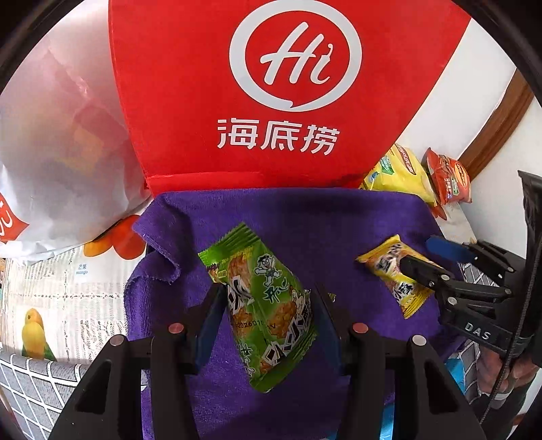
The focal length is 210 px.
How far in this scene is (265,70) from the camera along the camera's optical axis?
95 millimetres

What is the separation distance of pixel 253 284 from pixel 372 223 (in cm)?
18.2

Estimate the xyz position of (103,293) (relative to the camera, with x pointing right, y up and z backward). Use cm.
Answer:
(-14.9, -5.3, -14.1)

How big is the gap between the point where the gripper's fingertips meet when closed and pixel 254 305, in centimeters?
3.8

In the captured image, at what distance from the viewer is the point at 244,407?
11.4cm

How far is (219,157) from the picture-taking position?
0.152m

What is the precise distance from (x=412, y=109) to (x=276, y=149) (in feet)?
0.413

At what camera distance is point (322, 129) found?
0.461ft

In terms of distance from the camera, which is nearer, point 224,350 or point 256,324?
point 256,324

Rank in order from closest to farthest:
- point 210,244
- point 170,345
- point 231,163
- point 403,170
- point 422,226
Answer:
1. point 170,345
2. point 231,163
3. point 210,244
4. point 422,226
5. point 403,170

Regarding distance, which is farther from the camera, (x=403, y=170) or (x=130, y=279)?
(x=403, y=170)

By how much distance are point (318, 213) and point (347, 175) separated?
5.0 cm

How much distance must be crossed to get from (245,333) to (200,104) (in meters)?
0.135

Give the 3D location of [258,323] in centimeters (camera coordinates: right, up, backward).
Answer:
(-0.4, -4.1, -9.1)

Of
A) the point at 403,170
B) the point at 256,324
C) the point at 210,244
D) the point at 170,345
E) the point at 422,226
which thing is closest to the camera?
the point at 170,345

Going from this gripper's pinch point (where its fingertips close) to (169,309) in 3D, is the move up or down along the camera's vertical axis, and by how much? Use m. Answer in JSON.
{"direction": "down", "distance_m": 0.020}

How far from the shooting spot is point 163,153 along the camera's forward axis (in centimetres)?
13.6

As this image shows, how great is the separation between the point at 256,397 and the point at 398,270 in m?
0.160

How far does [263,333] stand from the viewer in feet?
0.294

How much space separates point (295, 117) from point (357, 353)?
0.472ft

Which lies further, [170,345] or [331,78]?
[331,78]

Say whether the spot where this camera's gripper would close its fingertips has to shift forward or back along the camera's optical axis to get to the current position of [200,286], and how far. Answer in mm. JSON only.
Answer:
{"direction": "forward", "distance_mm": 30}

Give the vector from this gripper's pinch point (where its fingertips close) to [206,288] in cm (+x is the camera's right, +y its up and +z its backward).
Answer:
(-4.9, -0.9, -3.1)

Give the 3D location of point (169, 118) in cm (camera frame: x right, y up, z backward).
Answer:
(-6.5, 7.8, -11.1)

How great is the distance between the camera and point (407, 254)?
16.1 centimetres

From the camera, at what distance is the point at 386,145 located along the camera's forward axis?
0.158 m

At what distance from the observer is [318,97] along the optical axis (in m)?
0.116
